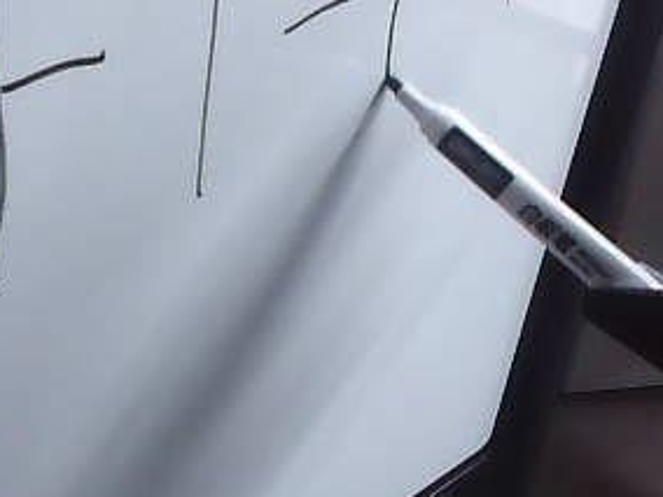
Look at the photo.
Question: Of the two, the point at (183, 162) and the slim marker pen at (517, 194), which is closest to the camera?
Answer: the point at (183, 162)

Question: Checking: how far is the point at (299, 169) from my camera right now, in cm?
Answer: approximately 37.4 cm

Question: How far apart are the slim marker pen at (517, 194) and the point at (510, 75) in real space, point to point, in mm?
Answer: approximately 85 mm

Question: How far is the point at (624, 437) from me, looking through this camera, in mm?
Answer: approximately 1682 mm

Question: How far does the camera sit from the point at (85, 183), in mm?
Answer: approximately 302 mm

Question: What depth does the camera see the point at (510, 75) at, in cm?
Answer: approximately 44.8 cm

